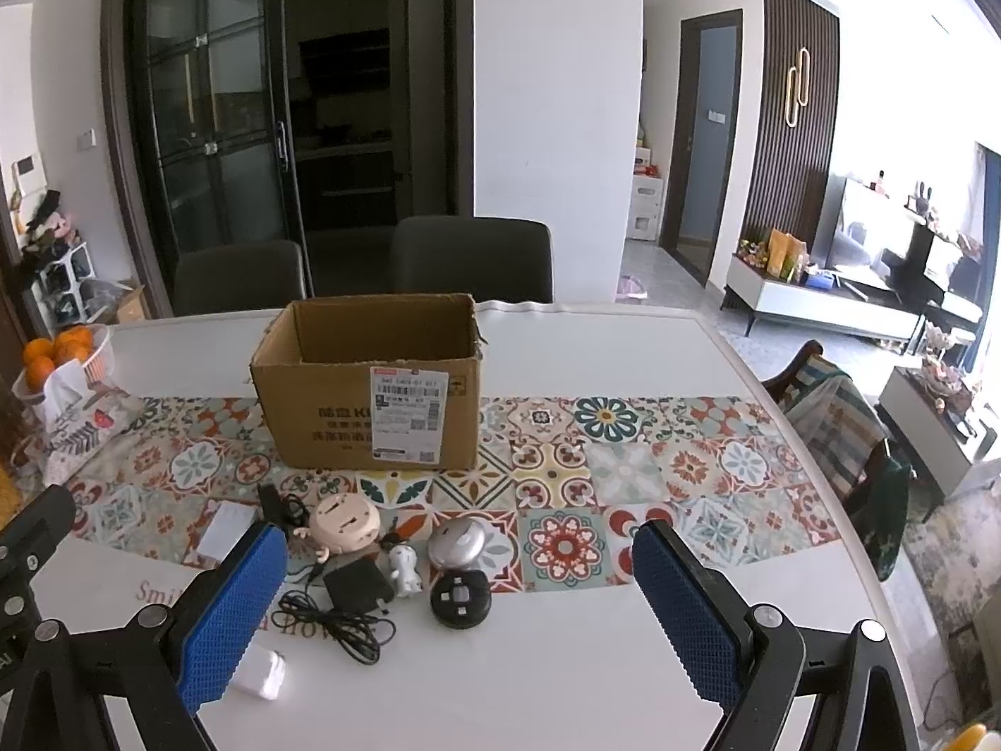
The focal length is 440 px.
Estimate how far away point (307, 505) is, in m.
0.462
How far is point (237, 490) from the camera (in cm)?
47.4
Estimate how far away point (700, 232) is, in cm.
325.5
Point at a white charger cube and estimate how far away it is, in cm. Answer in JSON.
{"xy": [261, 673], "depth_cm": 28.4}
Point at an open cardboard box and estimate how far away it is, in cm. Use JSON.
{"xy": [376, 396], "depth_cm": 42.8}
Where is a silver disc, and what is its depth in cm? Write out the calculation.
Position in the image: (457, 541)
Edge pixels: (433, 532), (480, 554)
Span in pixels = √((480 − 433)² + (554 − 532)²) = 52 px
Physical span ≈ 4.9 cm
Depth = focal length × physical span ÷ span in pixels = 440 × 4.9 ÷ 52 = 41.5 cm
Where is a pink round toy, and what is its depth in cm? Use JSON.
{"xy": [346, 523], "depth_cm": 40.5}
